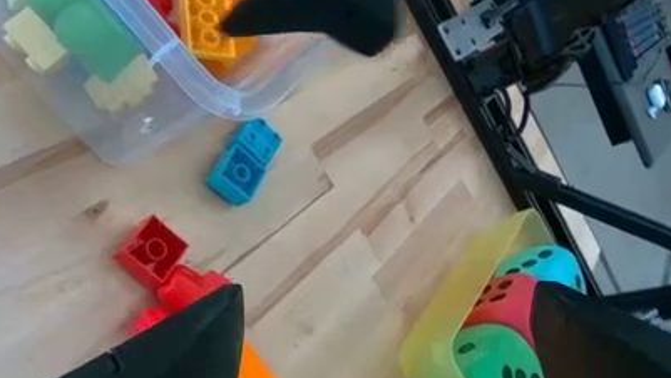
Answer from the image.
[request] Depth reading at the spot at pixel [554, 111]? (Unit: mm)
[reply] about 2978 mm
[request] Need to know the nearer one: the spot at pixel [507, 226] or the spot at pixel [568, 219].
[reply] the spot at pixel [507, 226]
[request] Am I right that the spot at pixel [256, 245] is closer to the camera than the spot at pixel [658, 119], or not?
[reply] yes
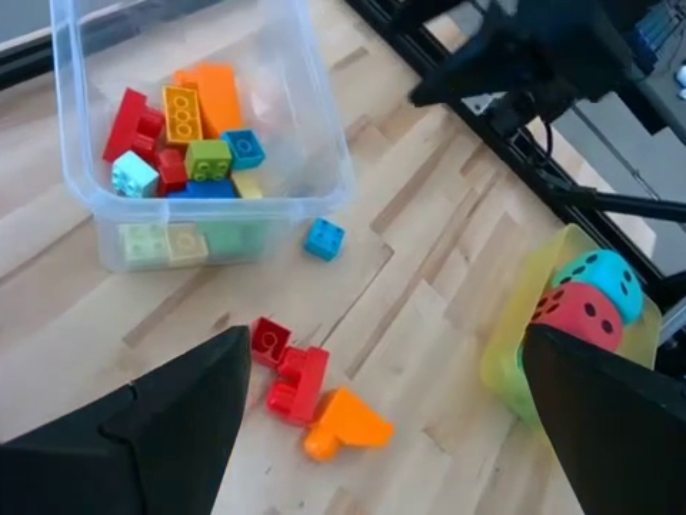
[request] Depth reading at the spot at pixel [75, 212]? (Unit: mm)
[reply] about 391 mm
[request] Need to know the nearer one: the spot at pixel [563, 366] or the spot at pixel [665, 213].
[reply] the spot at pixel [563, 366]
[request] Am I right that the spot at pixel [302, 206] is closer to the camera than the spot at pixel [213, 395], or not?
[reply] no
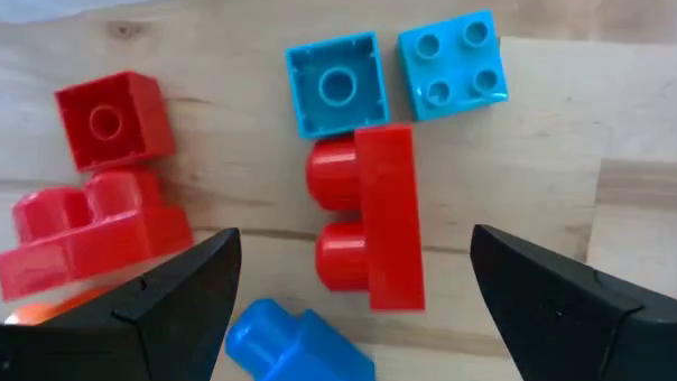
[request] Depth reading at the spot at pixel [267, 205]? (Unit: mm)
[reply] about 157 mm
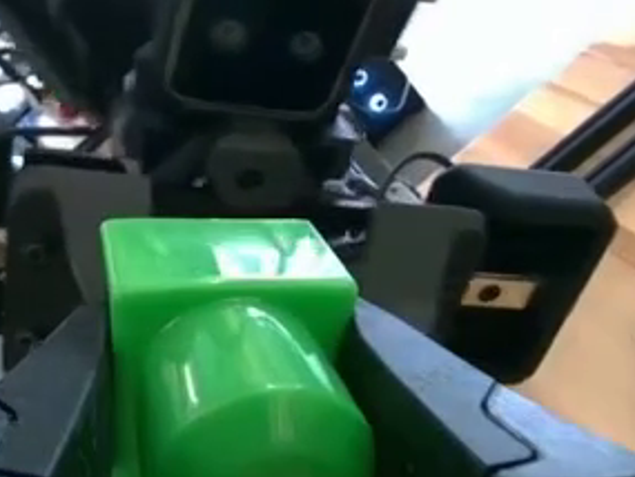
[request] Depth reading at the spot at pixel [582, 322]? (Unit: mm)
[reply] about 610 mm
